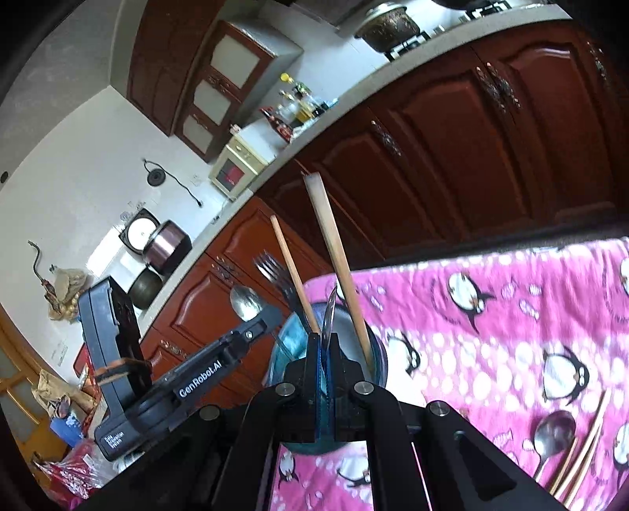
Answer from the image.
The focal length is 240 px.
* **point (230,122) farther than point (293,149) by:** 31.3 centimeters
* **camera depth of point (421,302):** 25.4 centimeters
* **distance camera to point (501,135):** 45.4 centimeters
